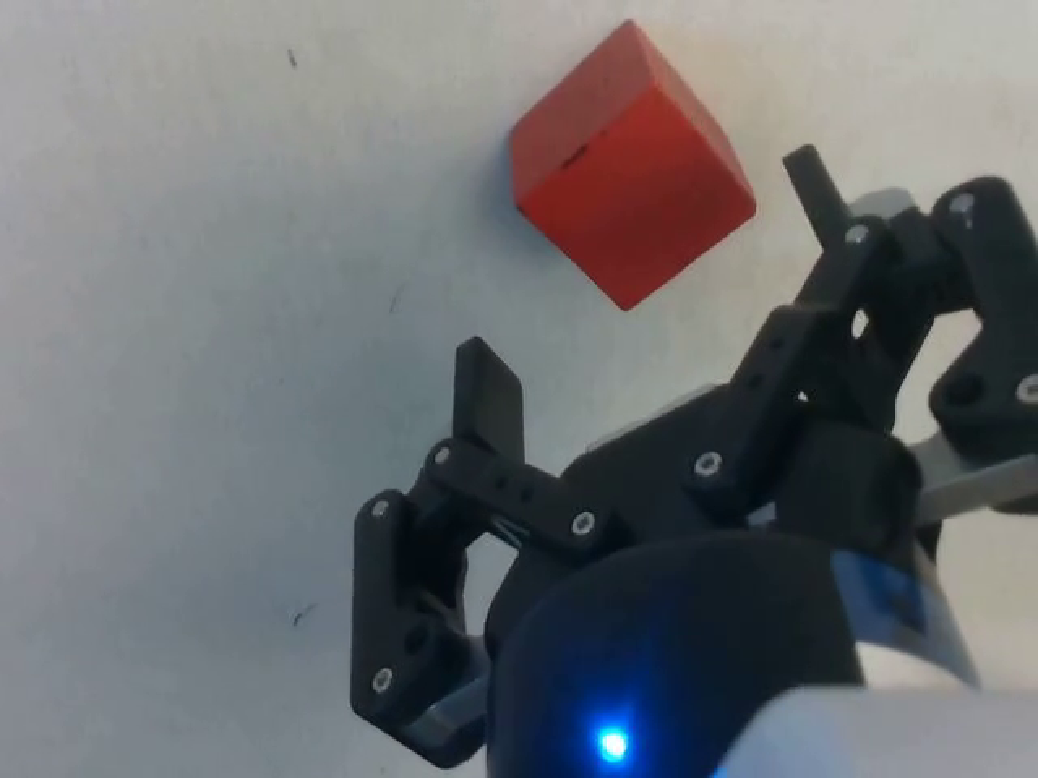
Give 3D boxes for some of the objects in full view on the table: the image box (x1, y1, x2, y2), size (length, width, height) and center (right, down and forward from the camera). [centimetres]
red cube: [511, 21, 756, 310]; [5.0, 5.0, 5.4]; [3.2, -6.6, 28.6] cm

